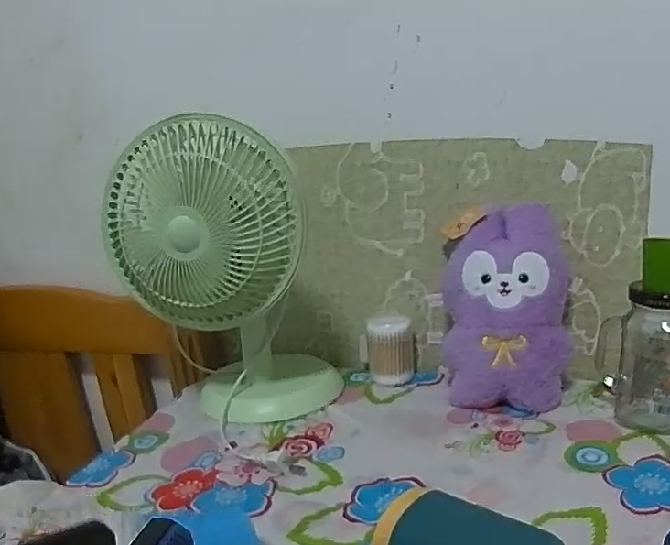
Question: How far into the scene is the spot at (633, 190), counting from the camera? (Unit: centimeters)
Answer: 57.0 cm

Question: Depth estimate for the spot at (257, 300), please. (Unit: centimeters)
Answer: 55.6 cm

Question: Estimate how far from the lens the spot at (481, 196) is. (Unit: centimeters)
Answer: 63.4 cm

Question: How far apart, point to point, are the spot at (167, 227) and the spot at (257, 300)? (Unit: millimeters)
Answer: 116 mm

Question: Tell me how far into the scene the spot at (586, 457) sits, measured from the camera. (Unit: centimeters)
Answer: 44.5 cm

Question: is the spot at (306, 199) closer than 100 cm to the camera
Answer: yes

